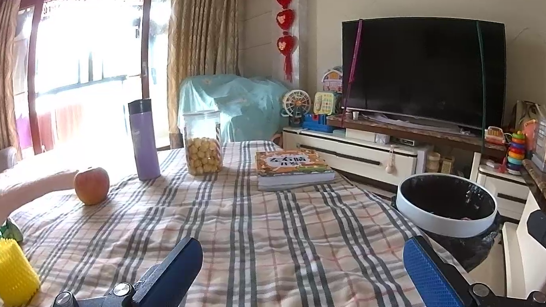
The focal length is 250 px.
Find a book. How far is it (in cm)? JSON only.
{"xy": [294, 167], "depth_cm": 53.8}
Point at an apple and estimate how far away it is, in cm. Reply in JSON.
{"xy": [92, 185], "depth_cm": 38.3}
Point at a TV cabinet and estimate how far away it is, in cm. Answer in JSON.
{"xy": [372, 153], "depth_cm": 159.9}
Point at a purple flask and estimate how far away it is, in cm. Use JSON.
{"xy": [143, 141], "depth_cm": 49.9}
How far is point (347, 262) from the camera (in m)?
0.281
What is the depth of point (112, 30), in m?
2.376
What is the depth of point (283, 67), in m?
2.313
